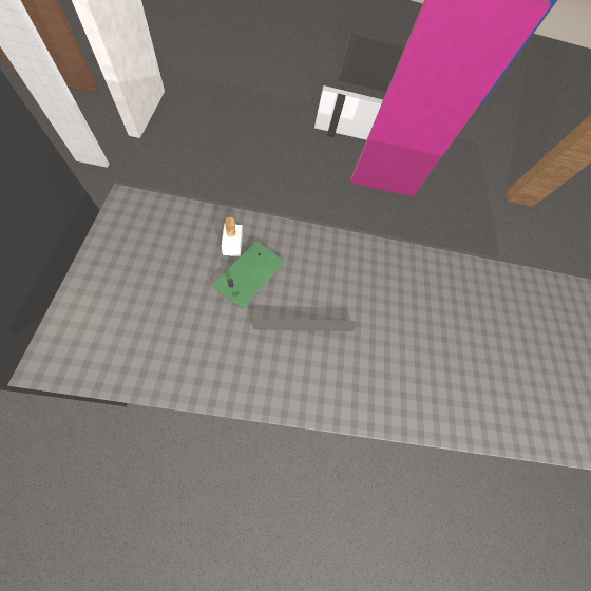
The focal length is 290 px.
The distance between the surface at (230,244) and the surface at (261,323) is 206mm.
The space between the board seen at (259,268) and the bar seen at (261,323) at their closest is 39mm.
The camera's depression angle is 65 deg.
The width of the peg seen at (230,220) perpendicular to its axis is 22mm.
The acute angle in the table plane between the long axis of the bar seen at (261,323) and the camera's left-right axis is 1 deg.
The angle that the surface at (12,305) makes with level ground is 90 deg.
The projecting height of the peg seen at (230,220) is 47mm.
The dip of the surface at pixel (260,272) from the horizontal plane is 0 deg.
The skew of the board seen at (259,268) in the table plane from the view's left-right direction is 54 deg.
